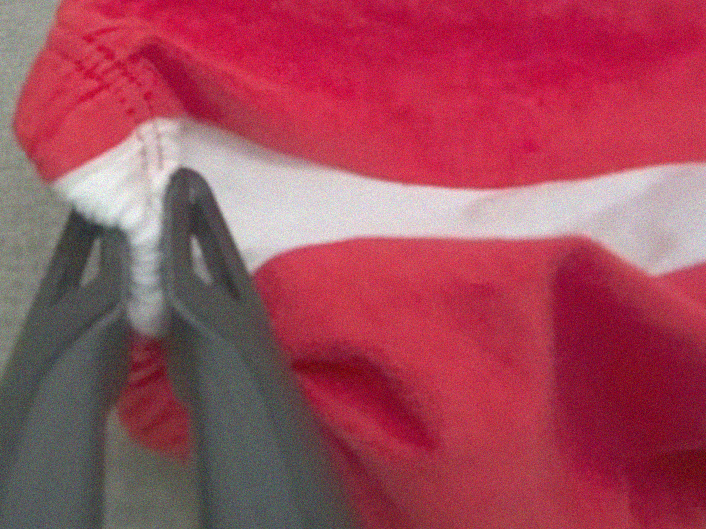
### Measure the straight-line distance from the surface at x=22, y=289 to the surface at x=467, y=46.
9.8 cm

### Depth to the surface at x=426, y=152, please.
14.3 cm

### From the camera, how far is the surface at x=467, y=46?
13.8 cm

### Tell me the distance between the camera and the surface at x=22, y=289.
13.6 cm

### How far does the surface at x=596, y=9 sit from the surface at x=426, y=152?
4.1 cm

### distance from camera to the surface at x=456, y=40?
13.6 cm

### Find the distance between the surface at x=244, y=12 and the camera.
11.8 cm

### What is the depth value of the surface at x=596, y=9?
14.3 cm

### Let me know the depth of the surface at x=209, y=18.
11.6 cm

